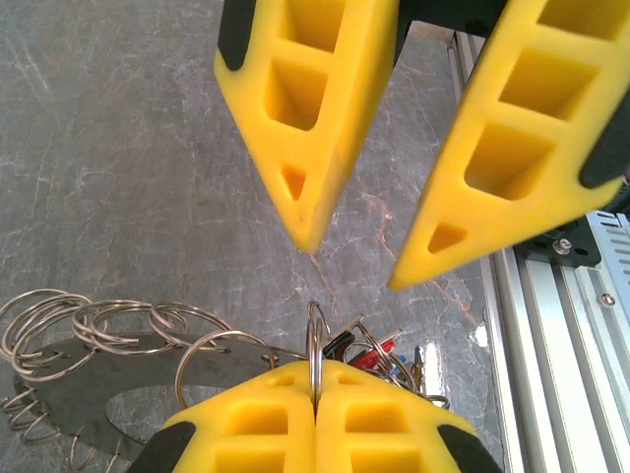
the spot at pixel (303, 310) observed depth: 26.9 cm
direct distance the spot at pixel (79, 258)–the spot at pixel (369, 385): 26.4 cm
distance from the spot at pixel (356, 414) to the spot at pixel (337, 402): 0.5 cm
